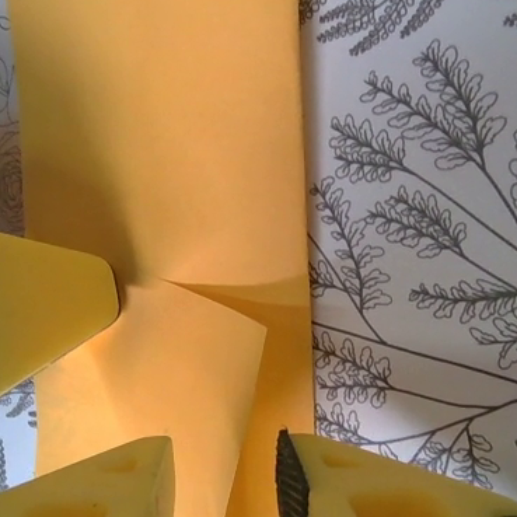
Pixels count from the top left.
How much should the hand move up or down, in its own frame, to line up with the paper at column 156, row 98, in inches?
2.0 in up
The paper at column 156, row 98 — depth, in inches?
5.0 in
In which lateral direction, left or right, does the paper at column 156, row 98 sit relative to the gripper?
Left
